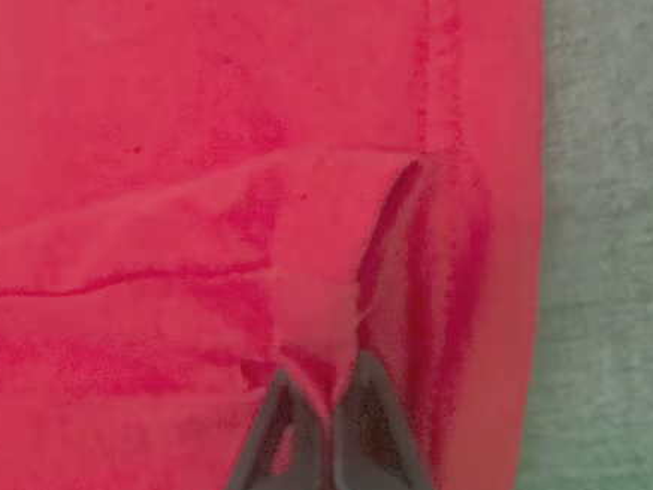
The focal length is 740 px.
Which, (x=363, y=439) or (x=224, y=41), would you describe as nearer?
(x=363, y=439)

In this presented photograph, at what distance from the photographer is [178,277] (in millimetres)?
112

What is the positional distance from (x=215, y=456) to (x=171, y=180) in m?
0.046

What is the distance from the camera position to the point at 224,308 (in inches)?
4.30

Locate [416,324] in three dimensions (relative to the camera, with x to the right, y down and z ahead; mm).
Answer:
(12, 11, 101)

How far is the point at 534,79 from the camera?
0.372 feet

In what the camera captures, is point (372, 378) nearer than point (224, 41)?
Yes

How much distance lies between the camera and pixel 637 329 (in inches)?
3.95

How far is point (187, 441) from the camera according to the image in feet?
0.350

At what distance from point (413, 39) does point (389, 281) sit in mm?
42

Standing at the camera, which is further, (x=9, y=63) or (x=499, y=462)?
(x=9, y=63)

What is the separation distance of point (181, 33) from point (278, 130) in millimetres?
32

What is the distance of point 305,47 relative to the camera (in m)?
0.123

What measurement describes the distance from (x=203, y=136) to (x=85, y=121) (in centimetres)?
2.7

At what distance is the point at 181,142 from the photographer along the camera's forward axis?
0.414 ft

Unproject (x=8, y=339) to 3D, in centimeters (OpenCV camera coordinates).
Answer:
(-5.4, 1.6, 12.3)

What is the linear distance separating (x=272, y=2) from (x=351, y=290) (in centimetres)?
5.9

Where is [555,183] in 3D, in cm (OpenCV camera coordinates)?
(3.4, -0.9, 11.0)

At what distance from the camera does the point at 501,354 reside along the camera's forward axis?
0.328ft

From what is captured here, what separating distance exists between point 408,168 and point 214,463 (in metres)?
0.050

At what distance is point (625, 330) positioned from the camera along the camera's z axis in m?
0.101
